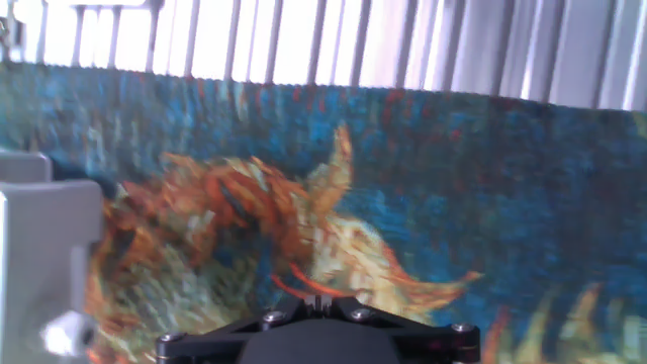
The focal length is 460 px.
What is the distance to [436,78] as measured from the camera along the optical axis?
399 millimetres

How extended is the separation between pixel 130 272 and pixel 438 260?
0.965 ft

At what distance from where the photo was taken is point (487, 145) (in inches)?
15.38

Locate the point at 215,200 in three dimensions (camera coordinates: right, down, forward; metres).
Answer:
(-0.105, 0.022, 0.434)

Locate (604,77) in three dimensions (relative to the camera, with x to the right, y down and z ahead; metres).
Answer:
(0.227, -0.082, 0.376)

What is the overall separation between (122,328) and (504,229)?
37.2 cm

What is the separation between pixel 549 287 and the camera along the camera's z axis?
0.384 m

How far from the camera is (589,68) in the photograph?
378 mm

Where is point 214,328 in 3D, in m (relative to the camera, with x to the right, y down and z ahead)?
(-0.106, 0.143, 0.435)

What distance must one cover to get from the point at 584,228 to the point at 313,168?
233mm

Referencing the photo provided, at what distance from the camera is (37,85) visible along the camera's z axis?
0.462 meters

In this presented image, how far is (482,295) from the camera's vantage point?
1.290ft

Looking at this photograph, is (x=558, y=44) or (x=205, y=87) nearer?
(x=558, y=44)

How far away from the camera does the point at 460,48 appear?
396mm

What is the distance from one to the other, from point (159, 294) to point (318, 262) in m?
0.162

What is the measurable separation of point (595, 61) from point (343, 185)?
233mm

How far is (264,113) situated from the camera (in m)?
0.424

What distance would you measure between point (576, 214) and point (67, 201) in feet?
1.270

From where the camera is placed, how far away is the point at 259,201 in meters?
0.426

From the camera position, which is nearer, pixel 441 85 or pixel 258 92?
pixel 441 85
